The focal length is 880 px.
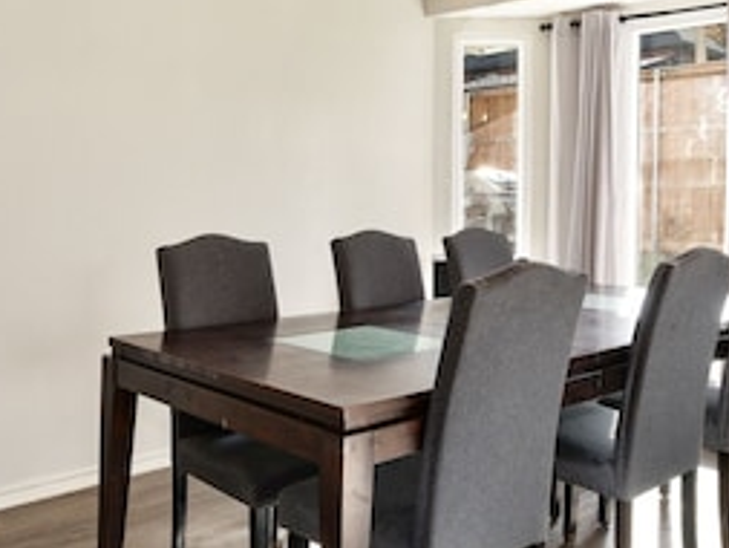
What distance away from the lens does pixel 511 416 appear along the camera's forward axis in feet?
6.84

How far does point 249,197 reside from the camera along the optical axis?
14.1 feet

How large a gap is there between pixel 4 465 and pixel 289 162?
6.08 ft

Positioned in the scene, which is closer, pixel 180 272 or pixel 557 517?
pixel 180 272

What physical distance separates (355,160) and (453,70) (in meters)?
0.91

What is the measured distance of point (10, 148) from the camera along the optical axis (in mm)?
3496

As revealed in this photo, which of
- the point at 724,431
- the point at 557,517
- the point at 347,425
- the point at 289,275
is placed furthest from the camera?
the point at 289,275

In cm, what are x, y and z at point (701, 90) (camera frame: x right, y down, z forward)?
(177, -96, 442)

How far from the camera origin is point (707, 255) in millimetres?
2553

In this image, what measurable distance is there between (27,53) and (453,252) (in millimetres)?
1894

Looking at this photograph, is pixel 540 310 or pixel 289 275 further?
pixel 289 275

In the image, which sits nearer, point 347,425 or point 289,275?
point 347,425

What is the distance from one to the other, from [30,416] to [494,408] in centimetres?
231

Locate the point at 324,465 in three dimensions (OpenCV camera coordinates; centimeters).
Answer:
(-8, 39, 190)

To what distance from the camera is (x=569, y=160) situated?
15.9 feet

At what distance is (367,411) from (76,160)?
228cm

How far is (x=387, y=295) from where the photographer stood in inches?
139

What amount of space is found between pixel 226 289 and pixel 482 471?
1303 millimetres

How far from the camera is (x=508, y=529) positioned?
2160mm

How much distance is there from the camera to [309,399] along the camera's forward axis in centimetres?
194

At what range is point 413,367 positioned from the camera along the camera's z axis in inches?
90.1

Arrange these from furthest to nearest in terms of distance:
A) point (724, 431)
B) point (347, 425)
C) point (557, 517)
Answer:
point (557, 517), point (724, 431), point (347, 425)

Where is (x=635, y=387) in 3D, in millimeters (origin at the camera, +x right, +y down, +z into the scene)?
(763, 312, 2464)
